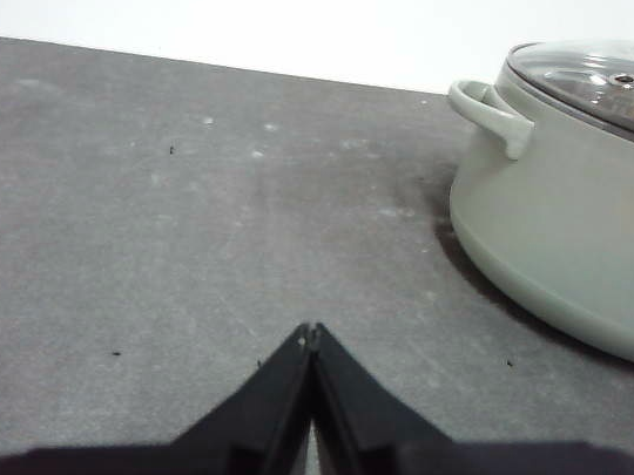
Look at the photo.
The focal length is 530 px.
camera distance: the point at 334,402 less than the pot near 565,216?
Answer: Yes
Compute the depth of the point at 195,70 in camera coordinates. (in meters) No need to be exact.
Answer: 0.67
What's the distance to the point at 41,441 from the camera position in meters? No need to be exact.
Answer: 0.22
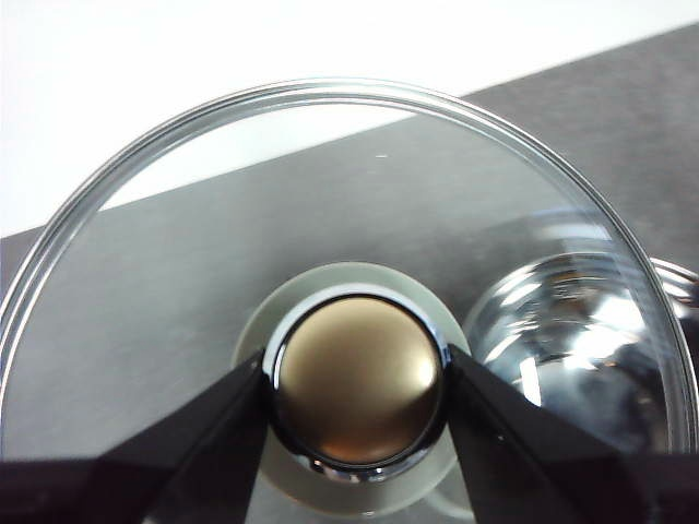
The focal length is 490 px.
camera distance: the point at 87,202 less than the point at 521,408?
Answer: No
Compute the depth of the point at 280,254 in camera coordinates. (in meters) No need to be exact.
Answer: 0.58
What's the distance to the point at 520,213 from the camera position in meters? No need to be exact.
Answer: 0.58
